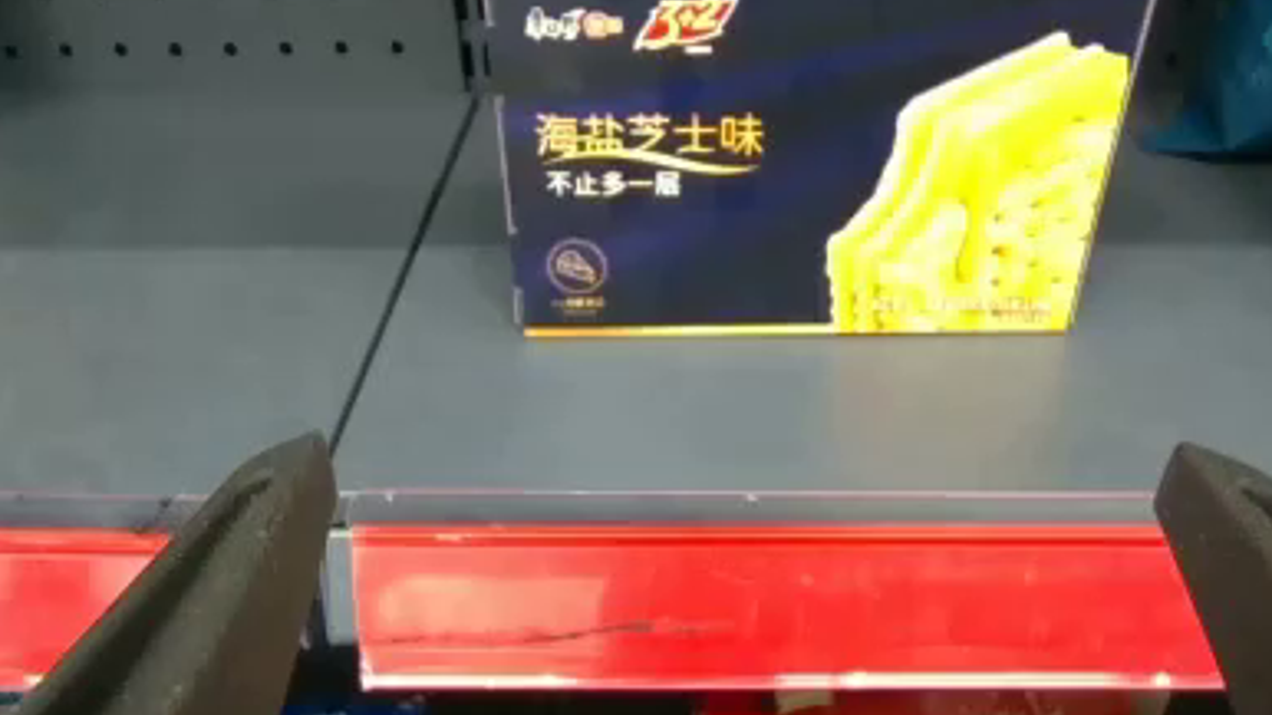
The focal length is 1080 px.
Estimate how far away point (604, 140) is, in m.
0.287
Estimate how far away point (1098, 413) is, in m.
0.292
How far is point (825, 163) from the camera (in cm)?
29.0
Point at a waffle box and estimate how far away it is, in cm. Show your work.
Location: (809, 107)
Edge pixels: (499, 125), (1118, 125)
Span in pixels = 1118 - 499 = 619 px
Actual span: about 16.3 cm
Depth = focal length * actual span / span in pixels = 1080 * 16.3 / 619 = 28.4 cm
